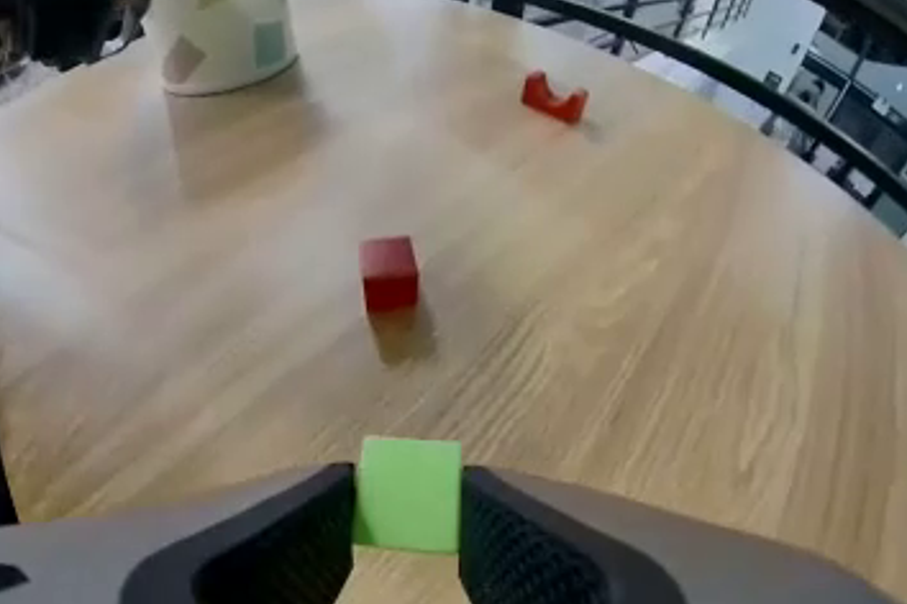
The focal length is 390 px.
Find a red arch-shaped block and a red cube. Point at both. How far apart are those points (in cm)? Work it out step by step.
Red arch-shaped block: pixel (554, 101), depth ~ 36.3 cm
Red cube: pixel (390, 275), depth ~ 20.6 cm
Offset across the image ~ 24.3 cm
Depth offset = 36.3 - 20.6 = 15.7 cm
Straight-line distance = sqrt(offset across the image**2 + depth offset**2) = sqrt(24.3**2 + 15.7**2) = 28.9 cm
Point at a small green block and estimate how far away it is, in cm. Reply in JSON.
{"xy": [413, 495], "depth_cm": 11.4}
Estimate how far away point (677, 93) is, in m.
0.44
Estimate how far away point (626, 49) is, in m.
1.69
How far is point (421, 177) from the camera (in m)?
0.30
